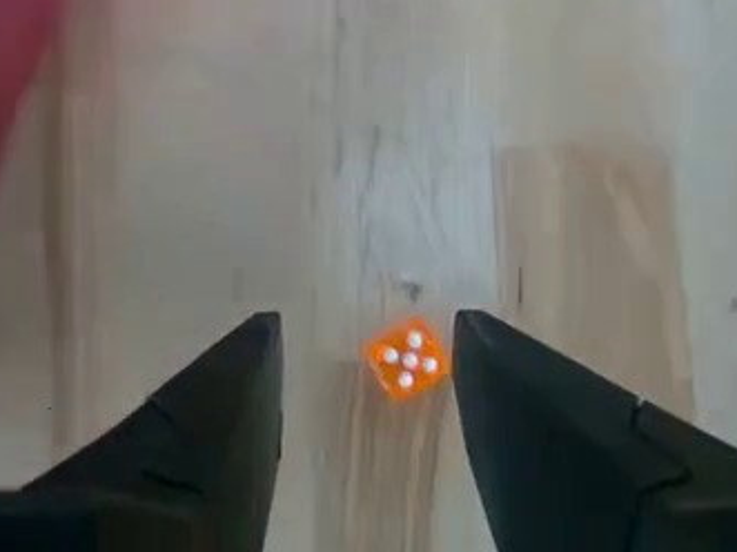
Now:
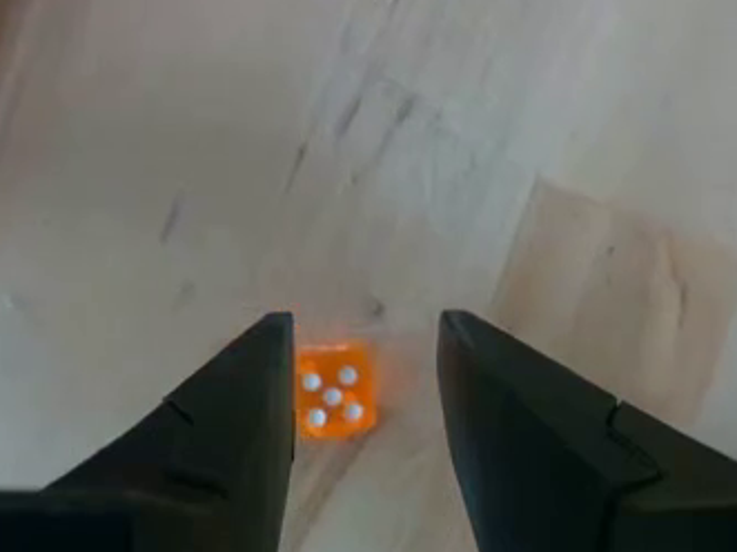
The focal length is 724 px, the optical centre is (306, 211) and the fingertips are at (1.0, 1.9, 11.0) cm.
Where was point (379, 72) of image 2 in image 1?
[345, 117]
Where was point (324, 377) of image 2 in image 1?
[397, 346]
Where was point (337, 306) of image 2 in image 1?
[382, 297]
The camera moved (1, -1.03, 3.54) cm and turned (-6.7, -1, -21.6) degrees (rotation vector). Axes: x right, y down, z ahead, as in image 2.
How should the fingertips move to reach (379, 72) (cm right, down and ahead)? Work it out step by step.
In image 1: (345, 117)
Lens distortion: small
With the camera's turn undone = (345, 117) rotated by (6.7, 1, 21.6) degrees = (407, 55)
Shift in x = 407 - 379 = 28 px
Pixels from centre = 407 - 306 = 101 px
Depth = (focal length · move right - pixels from centre · move ahead) / shift = (724 · 1 - 101 · 3.54) / 28 = (724 - 357.54) / 28 = 366.46 / 28 = 13.1 cm
Right of the camera = (x - centre x) · depth / focal length = (379 - 306) · 13.1 / 724 = 1.3 cm
Down from the camera = (y - centre y) · depth / focal length = (72 - 211) · 13.1 / 724 = -2.5 cm
From the fingertips = (right, down, depth) - fingertips = (1.3, -2.5, 13.1) - (1.0, 1.9, 11.0) = (0.3, -4.4, 2.1) cm
Between the fingers? no
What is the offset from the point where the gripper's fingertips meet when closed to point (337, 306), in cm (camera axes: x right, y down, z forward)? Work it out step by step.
In image 1: (382, 297)
Lens distortion: small
With the camera's turn undone = (382, 297) rotated by (6.7, 1, 21.6) degrees = (373, 238)
Shift in y = 238 - 306 = -68 px
Pixels from centre = 238 - 211 = 27 px
Depth = (focal length · move down - pixels from centre · move ahead) / shift = (724 · (-1.03) - 27 · 3.54) / (-68) = (-745.72 - 95.58) / (-68) = -841.3 / (-68) = 12.4 cm
Right of the camera = (x - centre x) · depth / focal length = (337 - 306) · 12.4 / 724 = 0.5 cm
Down from the camera = (y - centre y) · depth / focal length = (306 - 211) · 12.4 / 724 = 1.6 cm
From the fingertips = (right, down, depth) - fingertips = (0.5, 1.6, 12.4) - (1.0, 1.9, 11.0) = (-0.5, -0.3, 1.4) cm
Between the fingers? maybe
